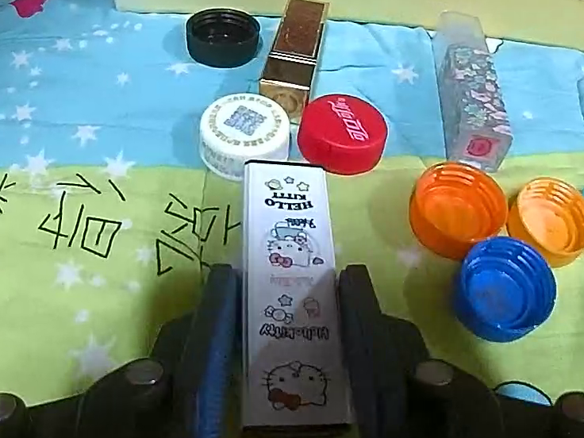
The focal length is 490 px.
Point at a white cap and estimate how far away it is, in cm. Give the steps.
Pixel: (241, 127)
Opposite edges: (200, 136), (290, 136)
Span in the image = 290 - 200 = 90 px
Actual span: about 2.8 cm
Distance from the camera = focal length * actual span / span in the image = 490 * 2.8 / 90 = 15.2 cm
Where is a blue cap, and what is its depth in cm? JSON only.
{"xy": [505, 285], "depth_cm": 13.2}
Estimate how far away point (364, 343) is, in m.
0.086
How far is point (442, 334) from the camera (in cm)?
12.5
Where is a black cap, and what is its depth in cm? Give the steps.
Pixel: (224, 37)
Opposite edges: (186, 38), (259, 38)
Span in the image = 259 - 186 = 73 px
Actual span: about 2.9 cm
Distance from the camera = focal length * actual span / span in the image = 490 * 2.9 / 73 = 19.5 cm
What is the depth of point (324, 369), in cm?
10.6
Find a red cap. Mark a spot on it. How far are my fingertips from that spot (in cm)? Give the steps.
Where the fingertips would meet: at (290, 281), depth: about 13.1 cm
Red cap: at (343, 131), depth: about 15.8 cm
Forward = object depth - fingertip depth = 15.8 - 13.1 = 2.7 cm
Right of the fingertips: about 1.7 cm
Down from the fingertips: about -4.2 cm
Straight-line distance = sqrt(forward^2 + right^2 + down^2) = sqrt(2.7^2 + 1.7^2 + (-4.2)^2) = 5.3 cm
